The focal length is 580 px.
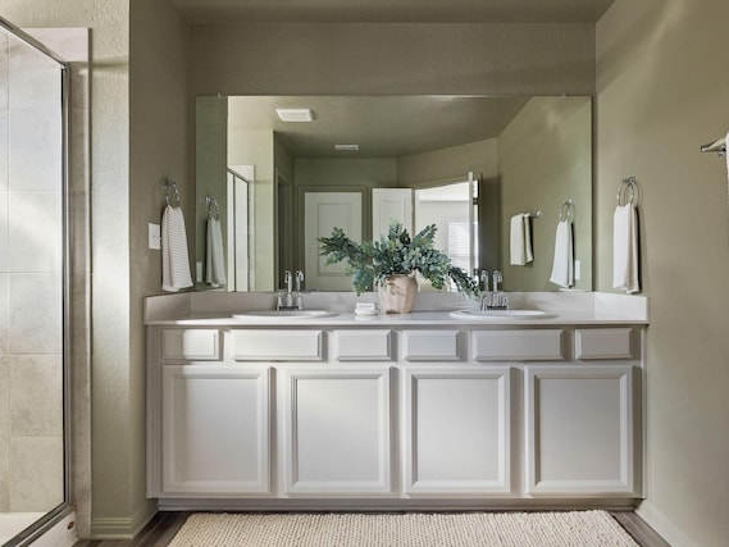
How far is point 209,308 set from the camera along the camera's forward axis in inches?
116

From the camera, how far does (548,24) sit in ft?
9.48

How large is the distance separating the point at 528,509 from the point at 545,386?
0.56 meters

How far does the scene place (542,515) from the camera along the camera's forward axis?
2.45m

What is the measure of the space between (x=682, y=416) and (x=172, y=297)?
2.15 meters

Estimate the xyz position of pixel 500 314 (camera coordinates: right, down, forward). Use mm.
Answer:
(627, 189, 2689)

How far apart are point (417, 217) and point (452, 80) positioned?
0.71 metres

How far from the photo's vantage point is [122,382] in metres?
2.26

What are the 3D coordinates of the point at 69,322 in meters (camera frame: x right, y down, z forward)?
(-1.14, 0.19, 2.24)

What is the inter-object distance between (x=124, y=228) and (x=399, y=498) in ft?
5.16

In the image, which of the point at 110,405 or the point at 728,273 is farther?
the point at 110,405

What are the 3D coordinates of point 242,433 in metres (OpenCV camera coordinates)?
(-0.51, 0.67, 2.41)

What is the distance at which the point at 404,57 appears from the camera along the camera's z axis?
2912mm

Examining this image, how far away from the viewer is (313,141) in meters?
2.95

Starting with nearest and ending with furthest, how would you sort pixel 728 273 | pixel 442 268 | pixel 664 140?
1. pixel 728 273
2. pixel 664 140
3. pixel 442 268

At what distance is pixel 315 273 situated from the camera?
297cm

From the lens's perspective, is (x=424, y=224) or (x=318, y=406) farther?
(x=424, y=224)

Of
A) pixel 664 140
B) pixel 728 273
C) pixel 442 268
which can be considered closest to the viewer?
pixel 728 273

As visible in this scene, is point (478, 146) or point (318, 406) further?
point (478, 146)

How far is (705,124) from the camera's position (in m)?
1.96

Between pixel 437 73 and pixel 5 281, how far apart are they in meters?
2.13

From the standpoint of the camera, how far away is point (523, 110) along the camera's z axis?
9.57ft

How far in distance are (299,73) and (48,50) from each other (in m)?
1.15
